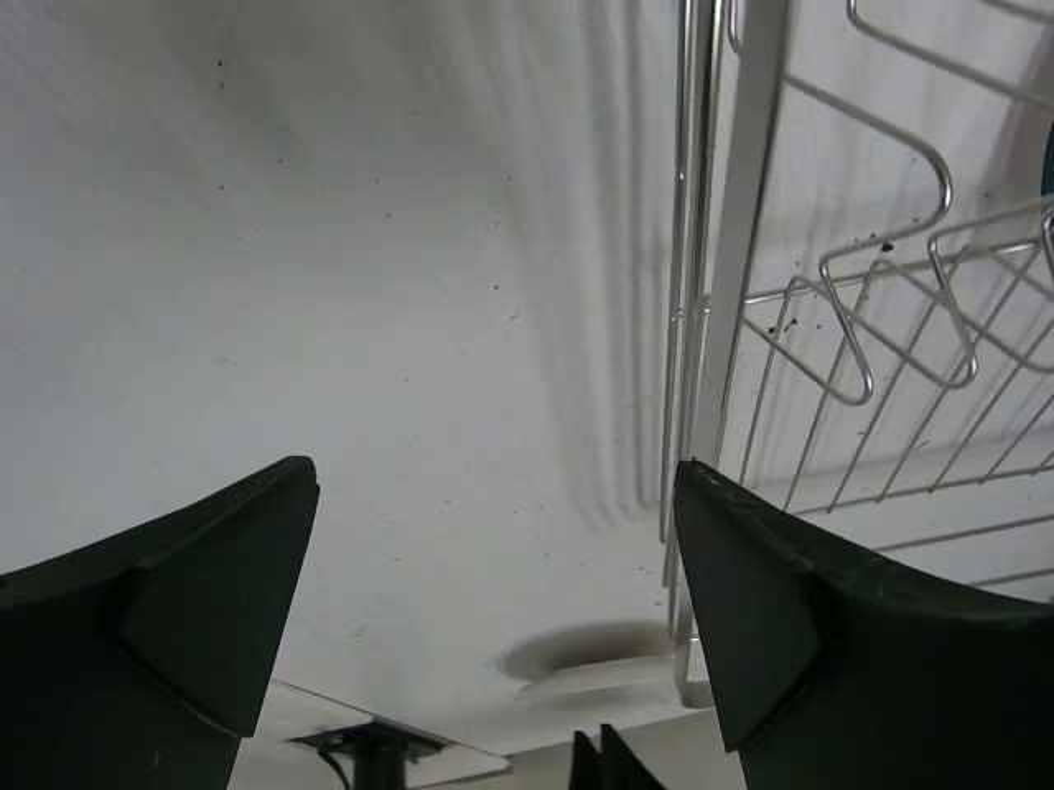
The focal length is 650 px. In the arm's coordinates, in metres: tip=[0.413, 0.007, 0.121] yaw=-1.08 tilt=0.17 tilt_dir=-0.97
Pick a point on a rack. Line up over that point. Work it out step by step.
Rack: at (939, 394)
Going straight down, the gripper lands at: (447, 209)
Offset right in the picture: about 0.250 m
Offset up in the picture: about -0.134 m
Picture right, in the arm's axes = (cos(yaw), sin(yaw)) = (cos(-1.08), sin(-1.08)) = (0.471, -0.882)
Picture up, in the arm's axes = (-sin(yaw), cos(yaw)) = (0.882, 0.471)
Move = offset right * picture right + offset up * picture up = 0.250 * (0.471, -0.882) + (-0.134) * (0.882, 0.471) = (0.000, -0.284) m
Goal = tip + move = (0.413, 0.007) + (0.000, -0.284) = (0.413, -0.277) m
Distance to move = sqrt(0.000^2 + (-0.284)^2) = 0.284 m
Lined up already (within 0.02 m)? 0.284 >= 0.02, so no
